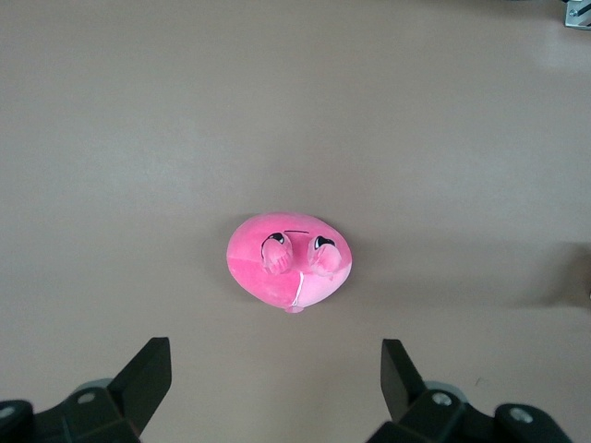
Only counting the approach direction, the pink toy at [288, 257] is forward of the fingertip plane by 29.1 centimeters.
